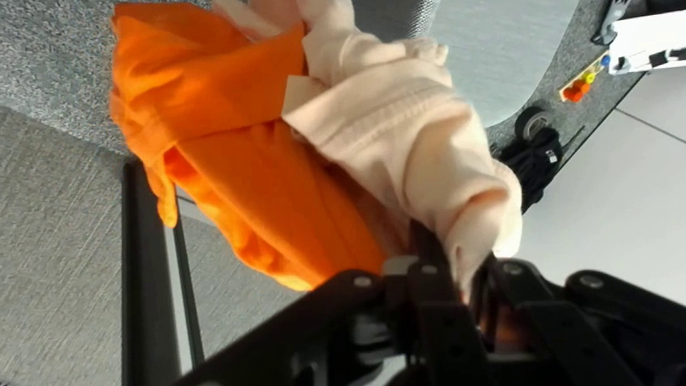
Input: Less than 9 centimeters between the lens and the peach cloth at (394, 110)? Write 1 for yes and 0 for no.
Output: 0
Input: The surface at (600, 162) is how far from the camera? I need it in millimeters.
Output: About 1719 millimeters
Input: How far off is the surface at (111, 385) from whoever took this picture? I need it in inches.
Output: About 63.7 inches
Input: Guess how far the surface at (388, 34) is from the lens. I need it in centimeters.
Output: About 43.7 centimeters
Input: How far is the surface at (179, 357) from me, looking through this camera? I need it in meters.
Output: About 0.732 meters
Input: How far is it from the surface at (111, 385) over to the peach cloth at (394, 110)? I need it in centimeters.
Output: About 178.8 centimeters
